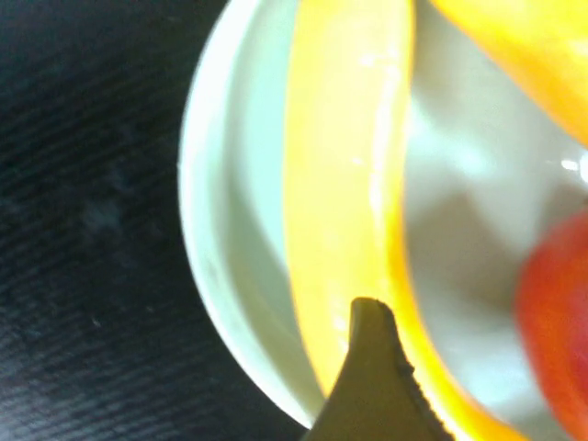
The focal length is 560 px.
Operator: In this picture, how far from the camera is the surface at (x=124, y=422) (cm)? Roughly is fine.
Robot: Roughly 21 cm.
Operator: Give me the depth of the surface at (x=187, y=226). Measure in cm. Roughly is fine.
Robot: Roughly 17 cm.
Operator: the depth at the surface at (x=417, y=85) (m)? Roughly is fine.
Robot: Roughly 0.18 m.
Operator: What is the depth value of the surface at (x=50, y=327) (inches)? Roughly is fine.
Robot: Roughly 8 in.
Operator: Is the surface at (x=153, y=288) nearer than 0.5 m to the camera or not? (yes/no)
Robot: Yes.
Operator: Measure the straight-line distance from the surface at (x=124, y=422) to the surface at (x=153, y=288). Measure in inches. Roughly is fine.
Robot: Roughly 2 in.
